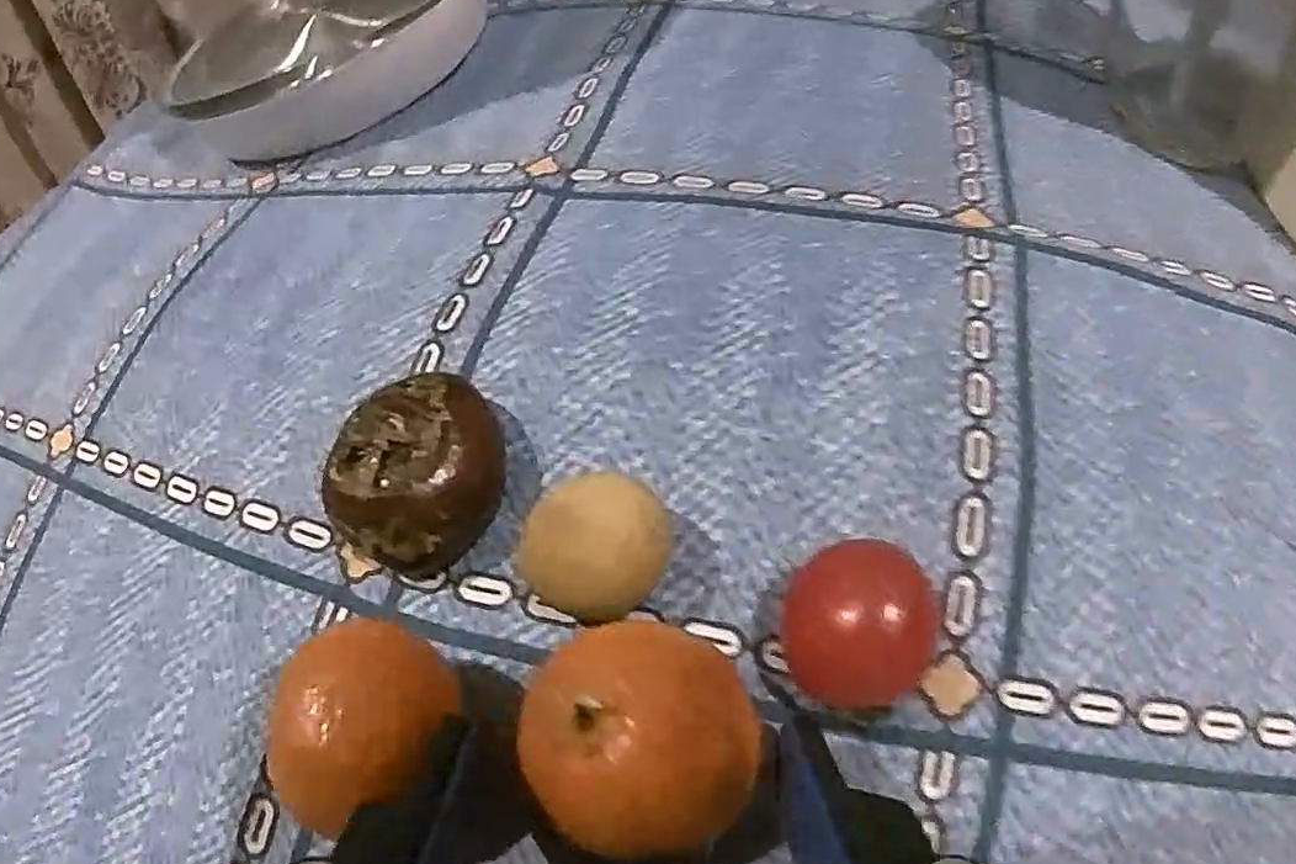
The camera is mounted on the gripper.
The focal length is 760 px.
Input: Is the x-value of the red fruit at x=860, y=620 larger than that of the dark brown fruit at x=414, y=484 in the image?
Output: Yes
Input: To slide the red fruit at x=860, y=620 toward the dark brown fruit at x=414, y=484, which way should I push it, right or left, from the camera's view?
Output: Left
